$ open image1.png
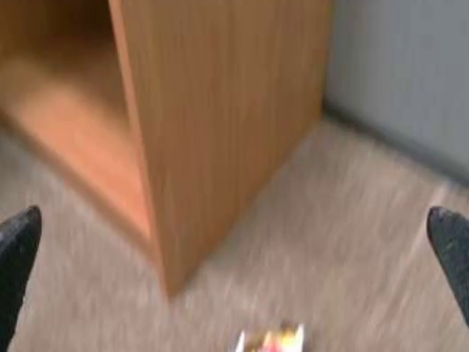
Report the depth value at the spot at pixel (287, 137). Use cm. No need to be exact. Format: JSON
{"result_cm": 55}
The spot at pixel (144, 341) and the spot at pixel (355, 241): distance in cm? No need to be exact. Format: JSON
{"result_cm": 23}
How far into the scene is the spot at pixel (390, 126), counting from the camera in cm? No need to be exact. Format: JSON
{"result_cm": 53}
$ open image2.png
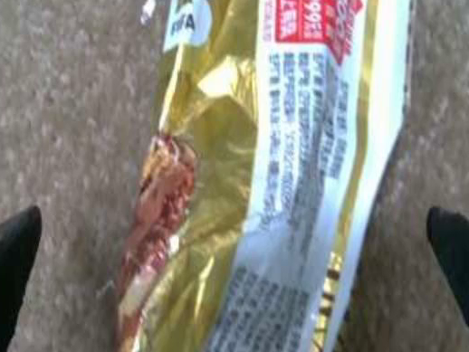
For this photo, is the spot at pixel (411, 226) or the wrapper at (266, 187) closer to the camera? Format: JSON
{"result": "wrapper at (266, 187)"}
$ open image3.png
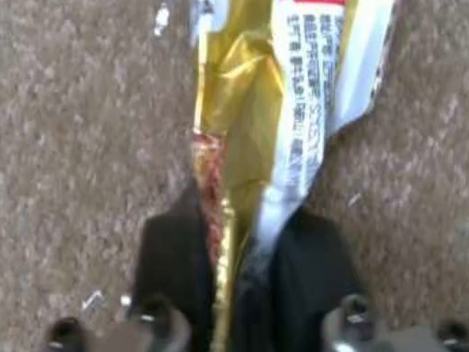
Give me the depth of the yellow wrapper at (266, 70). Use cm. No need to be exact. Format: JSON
{"result_cm": 10}
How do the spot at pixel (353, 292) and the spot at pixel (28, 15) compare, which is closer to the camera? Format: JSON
{"result": "spot at pixel (353, 292)"}
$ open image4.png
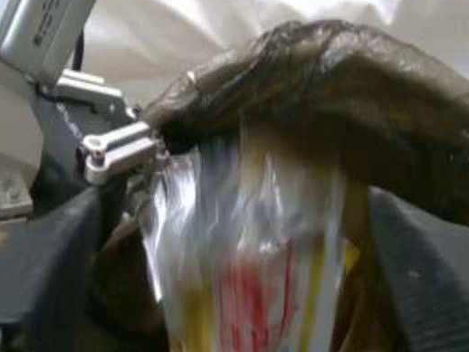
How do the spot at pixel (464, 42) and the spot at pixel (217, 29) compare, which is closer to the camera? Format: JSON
{"result": "spot at pixel (464, 42)"}
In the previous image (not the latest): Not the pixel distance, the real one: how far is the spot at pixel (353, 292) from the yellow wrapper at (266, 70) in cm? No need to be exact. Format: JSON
{"result_cm": 4}
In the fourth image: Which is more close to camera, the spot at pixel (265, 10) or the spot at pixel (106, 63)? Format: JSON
{"result": "spot at pixel (265, 10)"}
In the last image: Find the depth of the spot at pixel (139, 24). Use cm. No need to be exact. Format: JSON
{"result_cm": 51}
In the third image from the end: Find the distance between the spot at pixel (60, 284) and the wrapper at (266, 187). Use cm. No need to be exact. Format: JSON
{"result_cm": 7}
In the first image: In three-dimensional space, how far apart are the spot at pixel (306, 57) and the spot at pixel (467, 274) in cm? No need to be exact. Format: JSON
{"result_cm": 43}
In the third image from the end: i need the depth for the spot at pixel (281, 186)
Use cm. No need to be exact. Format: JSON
{"result_cm": 11}
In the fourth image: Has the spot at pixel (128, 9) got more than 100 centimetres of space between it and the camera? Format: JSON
{"result": false}
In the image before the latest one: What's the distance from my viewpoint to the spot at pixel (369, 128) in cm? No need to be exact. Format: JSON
{"result_cm": 14}
